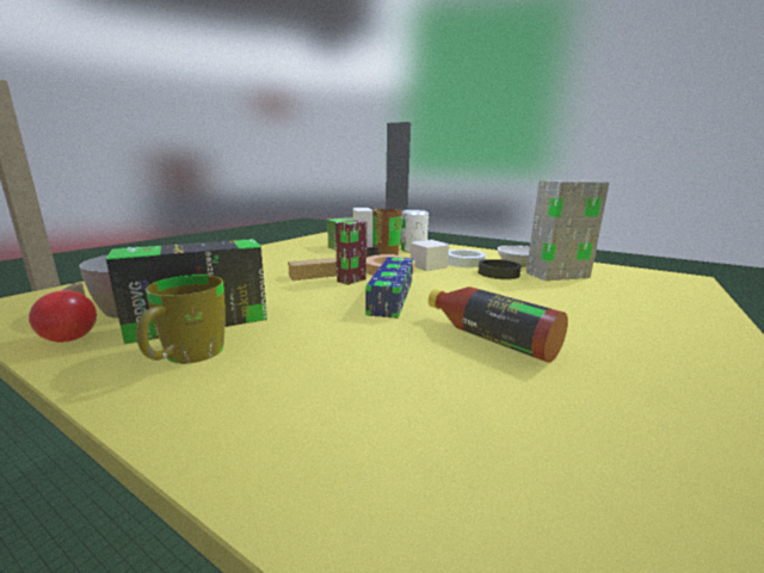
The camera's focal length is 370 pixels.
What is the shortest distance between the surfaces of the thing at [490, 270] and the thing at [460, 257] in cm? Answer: 2.0 centimetres.
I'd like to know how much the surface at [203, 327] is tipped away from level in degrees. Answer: 85°.
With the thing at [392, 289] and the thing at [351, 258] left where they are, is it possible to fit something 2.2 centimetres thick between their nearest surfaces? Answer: Yes.
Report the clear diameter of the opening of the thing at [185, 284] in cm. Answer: 7.7 centimetres.
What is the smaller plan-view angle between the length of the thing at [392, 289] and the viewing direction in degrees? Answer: 10°.
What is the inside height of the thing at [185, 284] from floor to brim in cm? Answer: 8.4 centimetres.
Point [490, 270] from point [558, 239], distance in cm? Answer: 14.8 centimetres.
